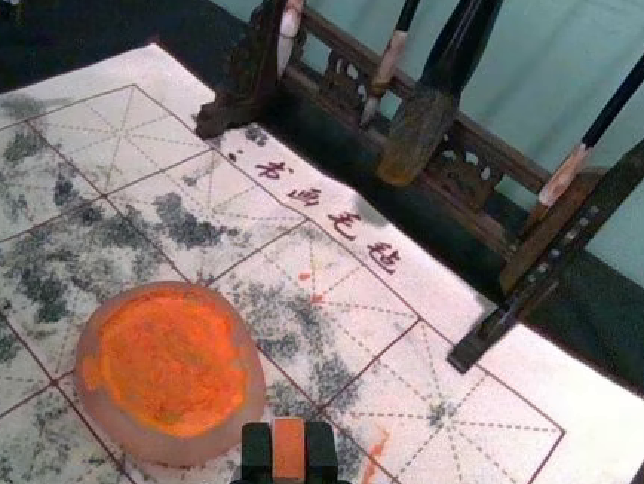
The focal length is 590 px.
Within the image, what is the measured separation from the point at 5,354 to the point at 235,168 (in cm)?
20.8

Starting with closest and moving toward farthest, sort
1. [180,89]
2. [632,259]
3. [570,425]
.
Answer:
[570,425] < [632,259] < [180,89]

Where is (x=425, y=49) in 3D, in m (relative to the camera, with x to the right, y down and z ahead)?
(0.081, -0.154, 0.480)

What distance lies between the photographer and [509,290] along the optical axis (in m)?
0.35

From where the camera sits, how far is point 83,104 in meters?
0.44

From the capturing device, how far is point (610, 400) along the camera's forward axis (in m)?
0.36

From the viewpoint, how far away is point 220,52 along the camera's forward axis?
53.5cm

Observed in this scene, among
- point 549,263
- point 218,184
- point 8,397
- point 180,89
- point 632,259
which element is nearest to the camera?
point 8,397

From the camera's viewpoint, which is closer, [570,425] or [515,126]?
[570,425]

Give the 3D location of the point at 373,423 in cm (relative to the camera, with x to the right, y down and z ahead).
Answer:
(2.7, 9.7, 31.3)

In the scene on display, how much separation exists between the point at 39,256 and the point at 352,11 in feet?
1.10

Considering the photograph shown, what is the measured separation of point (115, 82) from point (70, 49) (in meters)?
0.06

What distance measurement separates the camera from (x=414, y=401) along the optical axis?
1.076ft

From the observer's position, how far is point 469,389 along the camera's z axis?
344 mm

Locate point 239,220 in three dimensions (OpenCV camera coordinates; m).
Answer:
(-0.056, -0.015, 0.394)

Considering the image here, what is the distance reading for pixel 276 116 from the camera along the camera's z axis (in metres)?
0.48

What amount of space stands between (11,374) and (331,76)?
0.27 m

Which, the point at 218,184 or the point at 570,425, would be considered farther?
the point at 218,184

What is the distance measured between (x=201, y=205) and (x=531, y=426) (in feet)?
0.80

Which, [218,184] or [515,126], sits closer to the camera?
[218,184]

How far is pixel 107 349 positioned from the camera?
0.28 meters

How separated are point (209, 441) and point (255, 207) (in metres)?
0.18

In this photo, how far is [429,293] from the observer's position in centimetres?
38.9
